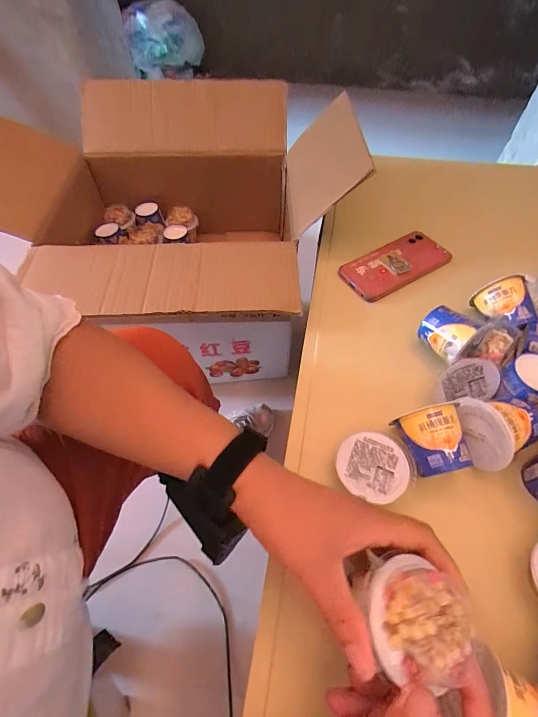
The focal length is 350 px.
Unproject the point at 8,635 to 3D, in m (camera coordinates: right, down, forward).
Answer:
(-0.135, 0.144, 0.179)

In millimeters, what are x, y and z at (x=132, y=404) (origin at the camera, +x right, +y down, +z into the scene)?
(-111, 38, 281)

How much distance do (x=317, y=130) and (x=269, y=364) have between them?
48.1 cm

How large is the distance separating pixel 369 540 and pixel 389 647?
54 millimetres

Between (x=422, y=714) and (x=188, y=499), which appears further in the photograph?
(x=188, y=499)

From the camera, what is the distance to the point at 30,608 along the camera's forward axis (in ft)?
0.631

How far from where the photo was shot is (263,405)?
2.642 feet

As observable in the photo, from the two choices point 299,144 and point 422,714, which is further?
point 299,144

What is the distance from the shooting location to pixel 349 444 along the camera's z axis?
34.6 cm

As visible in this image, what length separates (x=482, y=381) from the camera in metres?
0.366

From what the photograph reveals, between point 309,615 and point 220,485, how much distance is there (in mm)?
140

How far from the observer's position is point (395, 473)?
32.9cm

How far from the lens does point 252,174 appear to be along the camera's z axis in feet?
2.316

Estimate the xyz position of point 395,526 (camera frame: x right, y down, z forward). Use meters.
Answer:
(0.085, 0.113, 0.232)

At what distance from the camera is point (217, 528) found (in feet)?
0.901

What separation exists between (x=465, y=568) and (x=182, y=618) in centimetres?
53.7

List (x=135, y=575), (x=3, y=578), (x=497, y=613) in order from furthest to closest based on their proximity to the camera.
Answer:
(x=135, y=575)
(x=497, y=613)
(x=3, y=578)

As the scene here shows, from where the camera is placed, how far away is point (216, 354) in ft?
2.497

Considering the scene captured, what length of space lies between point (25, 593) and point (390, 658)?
209 millimetres

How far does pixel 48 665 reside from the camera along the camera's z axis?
7.46 inches

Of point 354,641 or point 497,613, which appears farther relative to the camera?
point 497,613

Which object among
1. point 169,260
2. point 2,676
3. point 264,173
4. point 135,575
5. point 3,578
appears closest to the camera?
point 2,676

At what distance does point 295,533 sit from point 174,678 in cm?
57.9
